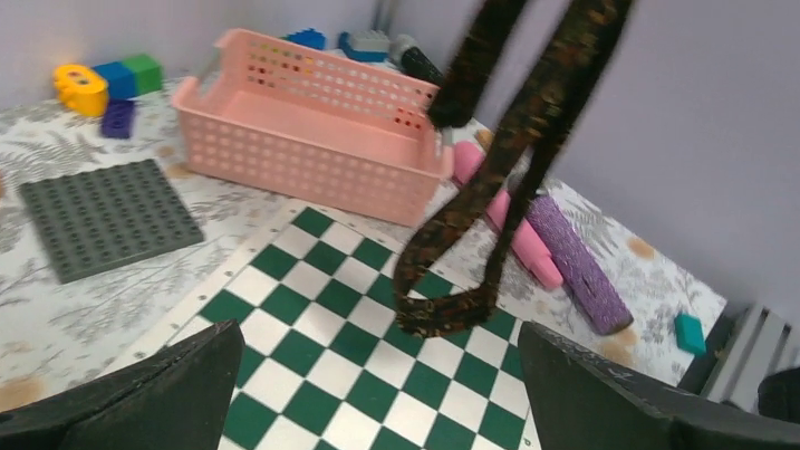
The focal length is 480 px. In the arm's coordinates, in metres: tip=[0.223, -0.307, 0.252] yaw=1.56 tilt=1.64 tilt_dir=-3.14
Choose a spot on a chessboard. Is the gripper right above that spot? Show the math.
Chessboard: at (378, 443)
Where the gripper would land: below the picture
Gap right in the picture ≈ 0.054 m
Gap up in the picture ≈ 0.077 m
Picture right, in the arm's axes = (cos(yaw), sin(yaw)) = (cos(1.56), sin(1.56)) = (0.011, 1.000)
Picture up, in the arm's axes = (-sin(yaw), cos(yaw)) = (-1.000, 0.011)
Move = gap right × picture right + gap up × picture up = 0.054 × (0.011, 1.000) + 0.077 × (-1.000, 0.011) = (-0.076, 0.055) m
Goal = tip + move = (0.223, -0.307) + (-0.076, 0.055) = (0.147, -0.252) m
Distance to move = √((-0.076)² + 0.055²) = 0.094 m
Lined up (within 0.02 m)? 0.094 ≥ 0.02, so no
